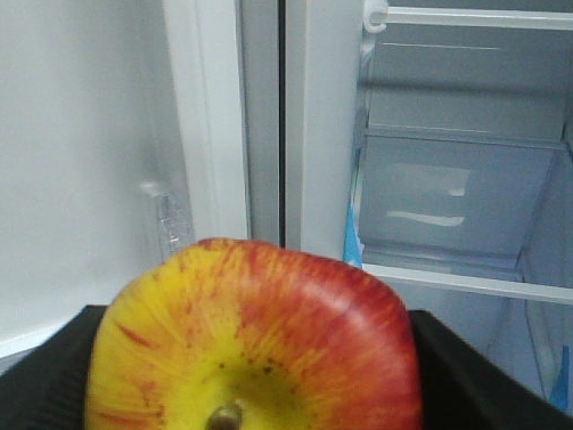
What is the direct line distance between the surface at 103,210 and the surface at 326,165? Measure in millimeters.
About 137 millimeters, straight-line.
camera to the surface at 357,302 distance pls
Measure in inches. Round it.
4 inches.
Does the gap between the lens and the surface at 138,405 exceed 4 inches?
no
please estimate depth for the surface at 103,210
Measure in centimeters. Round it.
The depth is 28 centimeters.
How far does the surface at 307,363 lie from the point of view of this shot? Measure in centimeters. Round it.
Depth: 9 centimeters.
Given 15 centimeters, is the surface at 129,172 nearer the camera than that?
no
